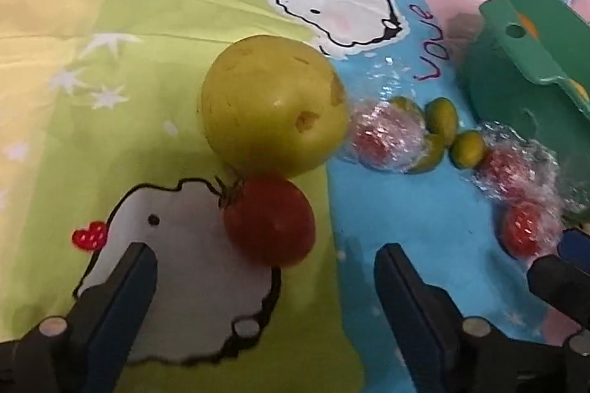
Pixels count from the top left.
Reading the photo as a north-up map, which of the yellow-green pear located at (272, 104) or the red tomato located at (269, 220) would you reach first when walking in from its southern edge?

the red tomato

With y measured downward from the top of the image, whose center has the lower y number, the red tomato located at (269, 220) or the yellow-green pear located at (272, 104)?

the yellow-green pear

